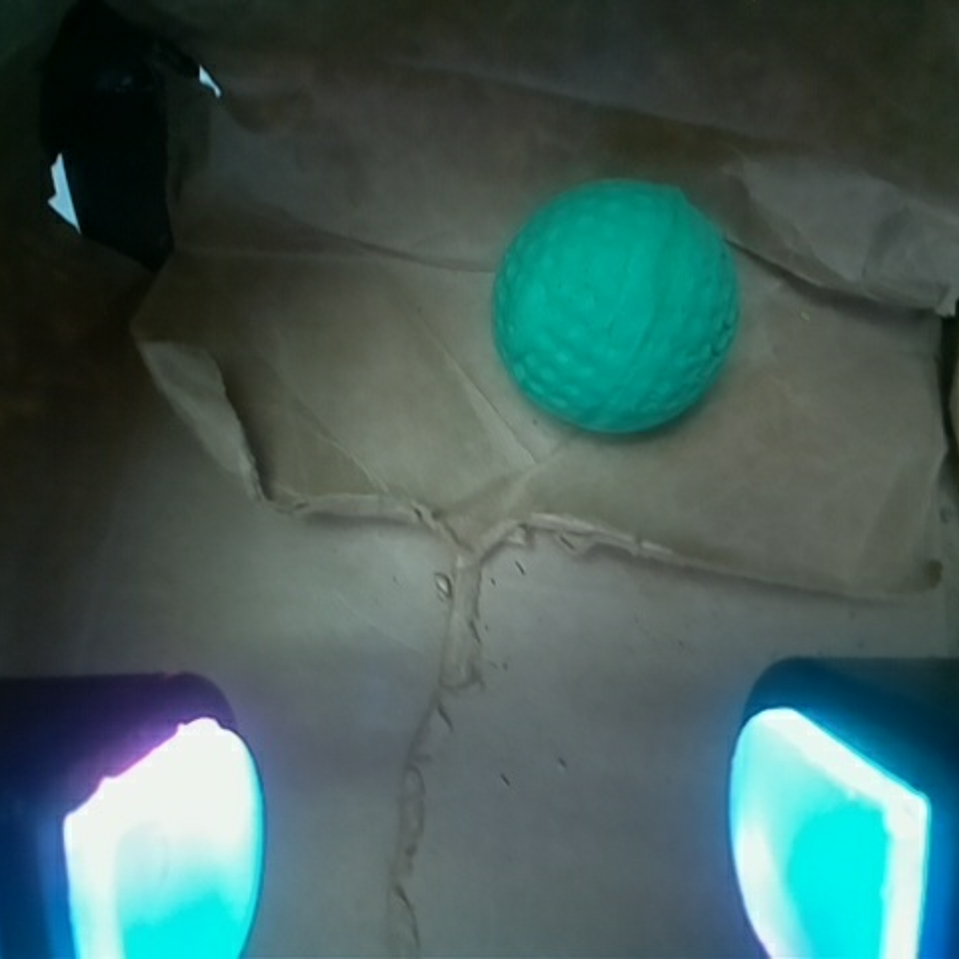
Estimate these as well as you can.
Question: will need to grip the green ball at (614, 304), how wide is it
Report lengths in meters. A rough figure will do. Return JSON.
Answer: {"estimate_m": 0.04}

